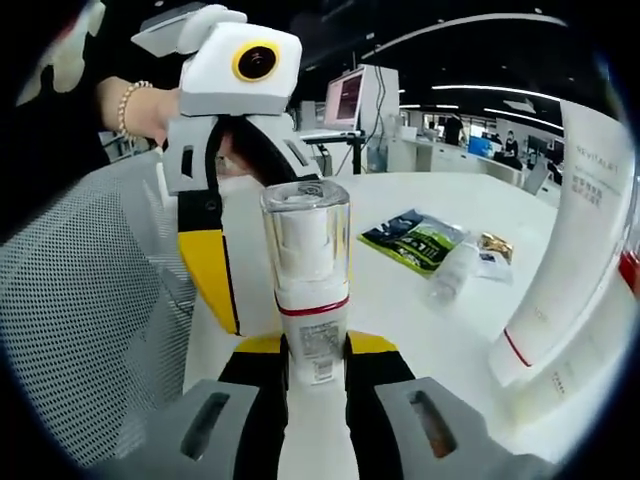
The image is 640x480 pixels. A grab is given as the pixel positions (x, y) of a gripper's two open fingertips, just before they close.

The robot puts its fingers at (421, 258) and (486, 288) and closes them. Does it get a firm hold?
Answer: Yes

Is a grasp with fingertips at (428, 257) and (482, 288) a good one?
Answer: Yes

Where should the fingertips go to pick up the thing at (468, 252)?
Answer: [[432, 261], [476, 284]]

